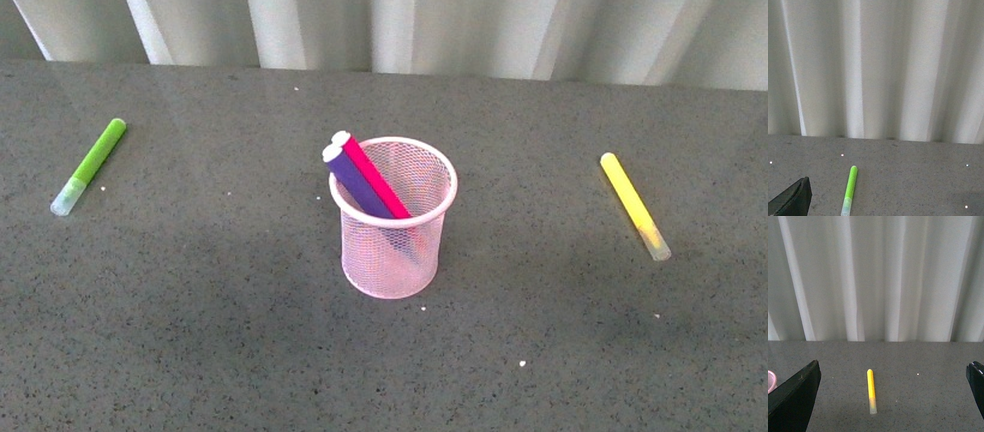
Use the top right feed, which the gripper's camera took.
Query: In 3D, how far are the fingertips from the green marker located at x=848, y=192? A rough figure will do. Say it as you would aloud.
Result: Fifteen inches.
